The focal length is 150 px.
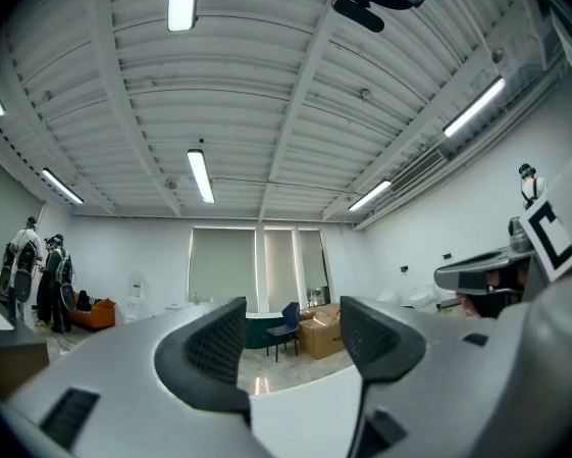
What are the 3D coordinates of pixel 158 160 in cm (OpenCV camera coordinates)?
(-207.1, -107.6, 197.9)

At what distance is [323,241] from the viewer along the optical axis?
14.803 feet

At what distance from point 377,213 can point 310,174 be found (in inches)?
93.08

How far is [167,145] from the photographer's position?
1766 mm

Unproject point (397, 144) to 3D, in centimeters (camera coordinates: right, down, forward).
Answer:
(175.0, -134.1, 190.2)

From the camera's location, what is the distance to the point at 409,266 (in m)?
3.260

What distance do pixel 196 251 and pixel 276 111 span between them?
3.451 metres

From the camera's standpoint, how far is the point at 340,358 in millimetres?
1766

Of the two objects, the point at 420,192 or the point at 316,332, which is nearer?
the point at 316,332

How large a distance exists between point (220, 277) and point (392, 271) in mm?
4566

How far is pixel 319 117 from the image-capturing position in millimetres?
1679

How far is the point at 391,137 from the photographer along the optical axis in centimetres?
190.2

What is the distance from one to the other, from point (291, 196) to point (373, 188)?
5.837ft

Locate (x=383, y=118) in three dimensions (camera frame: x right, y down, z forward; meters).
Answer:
(1.352, -1.539, 1.623)

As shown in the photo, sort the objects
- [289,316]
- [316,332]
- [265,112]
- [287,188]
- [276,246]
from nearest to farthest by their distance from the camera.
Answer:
[265,112] → [316,332] → [289,316] → [287,188] → [276,246]

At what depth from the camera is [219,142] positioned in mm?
1910

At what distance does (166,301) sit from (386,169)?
5520 millimetres

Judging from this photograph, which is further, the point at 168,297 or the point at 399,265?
the point at 399,265

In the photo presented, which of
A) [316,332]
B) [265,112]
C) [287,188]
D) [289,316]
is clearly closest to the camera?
[265,112]

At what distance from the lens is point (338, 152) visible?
2.266 m

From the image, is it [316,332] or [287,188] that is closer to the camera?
[316,332]

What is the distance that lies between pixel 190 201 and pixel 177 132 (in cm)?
186.9

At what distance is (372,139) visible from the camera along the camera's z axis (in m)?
1.978
